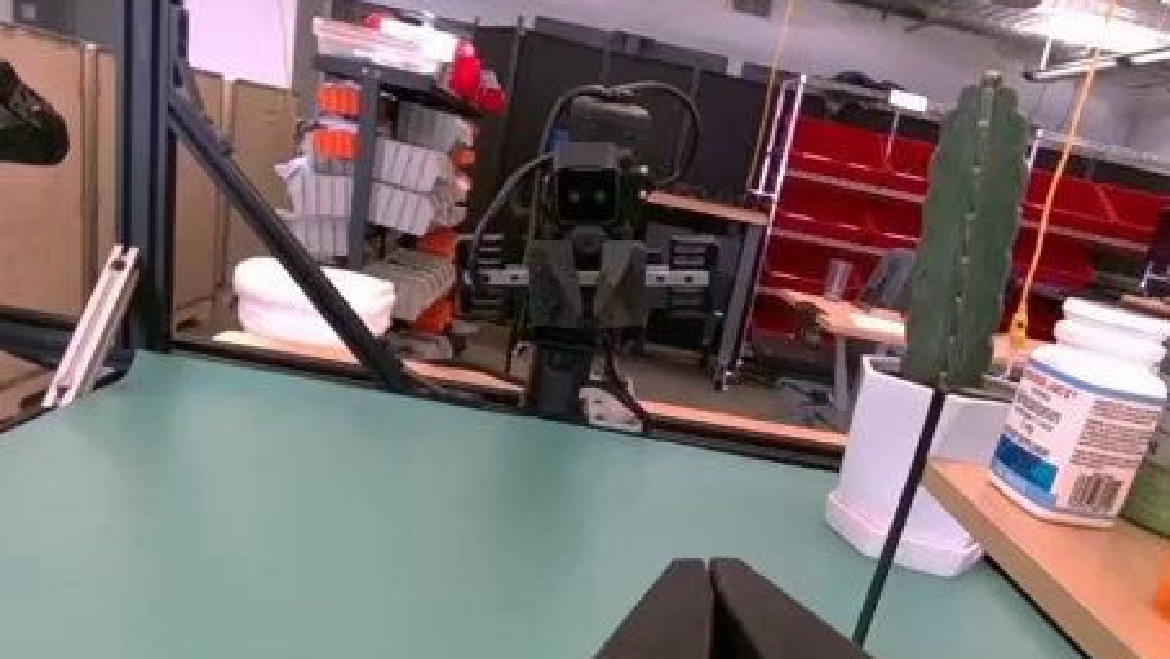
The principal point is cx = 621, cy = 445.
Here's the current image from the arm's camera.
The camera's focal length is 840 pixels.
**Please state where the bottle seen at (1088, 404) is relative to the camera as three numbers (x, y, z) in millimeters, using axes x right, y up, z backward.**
177, 16, -315

